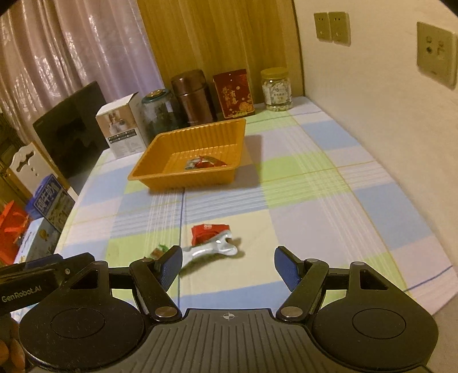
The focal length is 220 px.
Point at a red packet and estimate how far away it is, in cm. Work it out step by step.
Position in the image: (209, 231)
Opposite edges: (192, 236), (228, 225)
Size in the image = sqrt((228 - 192)**2 + (236 - 225)**2) = 38 px
Real size ~ 6.7 cm
Depth = focal length * real size / size in the image = 220 * 6.7 / 38 = 38.8 cm
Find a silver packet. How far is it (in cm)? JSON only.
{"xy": [212, 251], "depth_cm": 33.7}
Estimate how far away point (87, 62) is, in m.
1.126
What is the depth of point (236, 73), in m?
0.586
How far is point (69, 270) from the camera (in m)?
0.145
